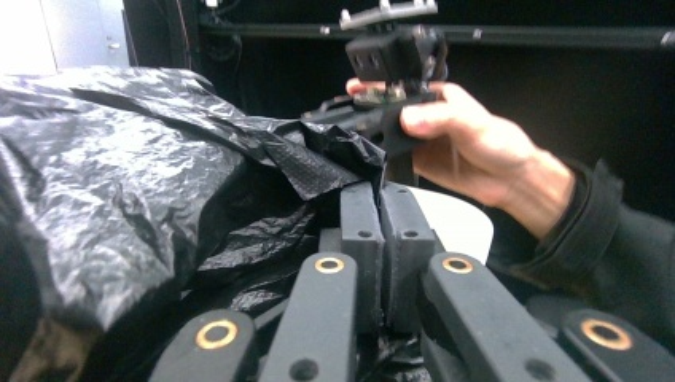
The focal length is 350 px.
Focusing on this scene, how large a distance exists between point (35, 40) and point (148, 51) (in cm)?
60.4

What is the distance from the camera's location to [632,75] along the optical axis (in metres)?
0.876

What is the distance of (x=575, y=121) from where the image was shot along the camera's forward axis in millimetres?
970

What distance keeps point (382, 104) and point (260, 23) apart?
128.6 cm

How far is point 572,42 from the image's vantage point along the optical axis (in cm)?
88.9

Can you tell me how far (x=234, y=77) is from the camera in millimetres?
1467

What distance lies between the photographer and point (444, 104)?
0.235 meters

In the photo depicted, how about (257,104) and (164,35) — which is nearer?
(164,35)

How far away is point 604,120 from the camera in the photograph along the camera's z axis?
93.7 centimetres

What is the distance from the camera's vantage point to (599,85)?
36.05 inches

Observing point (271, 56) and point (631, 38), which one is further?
point (271, 56)

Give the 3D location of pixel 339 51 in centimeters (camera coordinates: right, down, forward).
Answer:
(0.5, -48.7, 120.5)

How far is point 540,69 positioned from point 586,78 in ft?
0.382

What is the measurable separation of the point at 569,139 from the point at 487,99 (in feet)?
0.834

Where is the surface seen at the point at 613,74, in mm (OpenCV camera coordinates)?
(718, -306, 894)

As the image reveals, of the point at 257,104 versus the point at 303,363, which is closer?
the point at 303,363

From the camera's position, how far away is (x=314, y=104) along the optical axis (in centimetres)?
133.9

